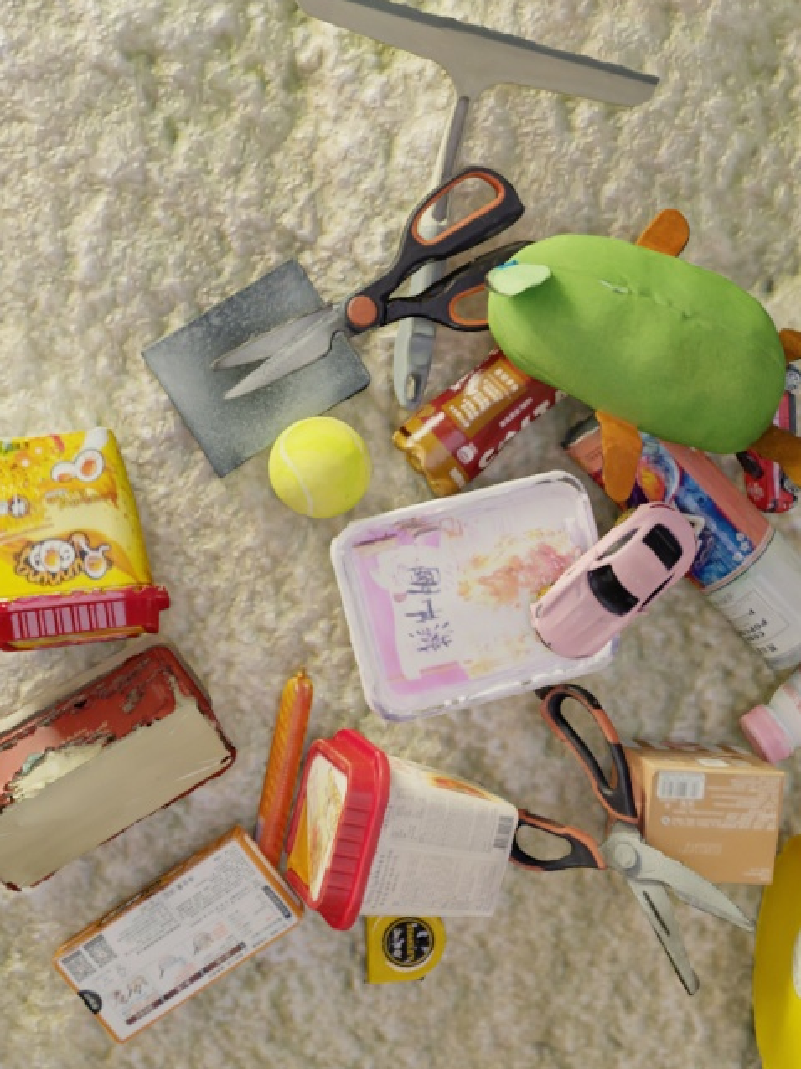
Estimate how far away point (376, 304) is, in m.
0.96
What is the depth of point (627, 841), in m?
0.99
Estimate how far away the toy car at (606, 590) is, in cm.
98.8
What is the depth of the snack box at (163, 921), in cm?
101.5
